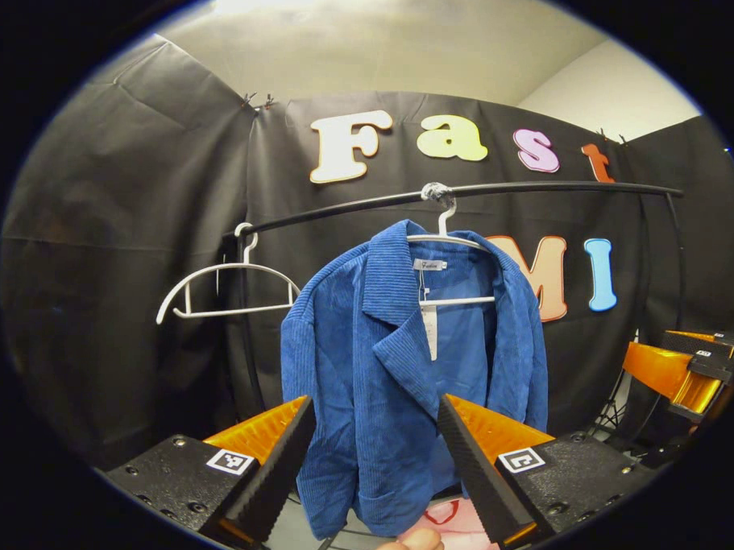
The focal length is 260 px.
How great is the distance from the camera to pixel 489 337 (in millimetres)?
337

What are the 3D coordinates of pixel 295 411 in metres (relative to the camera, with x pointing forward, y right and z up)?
(0.116, -0.039, -0.082)

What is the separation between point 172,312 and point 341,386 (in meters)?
0.42

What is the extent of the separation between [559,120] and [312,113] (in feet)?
3.24

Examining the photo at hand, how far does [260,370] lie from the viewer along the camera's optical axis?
0.64 m

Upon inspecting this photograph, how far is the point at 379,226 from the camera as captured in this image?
2.157 feet

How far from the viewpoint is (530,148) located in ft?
2.12

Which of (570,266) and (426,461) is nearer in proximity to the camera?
(426,461)

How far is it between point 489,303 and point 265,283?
0.56m

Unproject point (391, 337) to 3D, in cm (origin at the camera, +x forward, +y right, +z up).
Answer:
(25.4, 2.4, -7.2)

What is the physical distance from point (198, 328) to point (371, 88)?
1.11m

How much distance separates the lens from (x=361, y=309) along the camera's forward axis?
26.2 centimetres

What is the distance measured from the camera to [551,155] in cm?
64.1

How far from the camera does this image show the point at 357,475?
0.824 ft

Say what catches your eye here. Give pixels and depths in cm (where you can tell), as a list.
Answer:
- blue corduroy jacket (409, 374): 25.5 cm
- black rail (545, 187): 27.7 cm
- empty white hanger (223, 285)
- pink laundry hamper (454, 523)

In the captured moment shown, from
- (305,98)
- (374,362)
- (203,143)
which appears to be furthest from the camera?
(305,98)

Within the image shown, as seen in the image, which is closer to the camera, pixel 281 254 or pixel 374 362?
pixel 374 362

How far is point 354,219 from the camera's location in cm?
66.4
